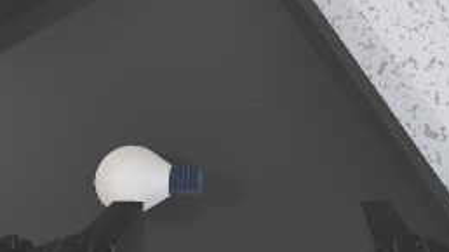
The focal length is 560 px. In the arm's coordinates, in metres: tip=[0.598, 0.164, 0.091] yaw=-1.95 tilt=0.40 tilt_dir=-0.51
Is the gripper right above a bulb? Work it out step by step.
Bulb: at (143, 178)
Going straight down, the gripper lands at: (253, 229)
Gap right in the image ≈ -0.049 m
Gap up in the image ≈ 0.023 m
Image right, in the arm's axes = (cos(yaw), sin(yaw)) = (cos(-1.95), sin(-1.95)) = (-0.370, -0.929)
Image up, in the arm's axes = (-sin(yaw), cos(yaw)) = (0.929, -0.370)
Move = gap right * image right + gap up * image up = -0.049 * (-0.370, -0.929) + 0.023 * (0.929, -0.370) = (0.039, 0.037) m
Goal = tip + move = (0.598, 0.164) + (0.039, 0.037) = (0.637, 0.201) m
Length of the move = sqrt(0.039^2 + 0.037^2) = 0.054 m
Lined up (within 0.02 m)? 0.054 >= 0.02, so no
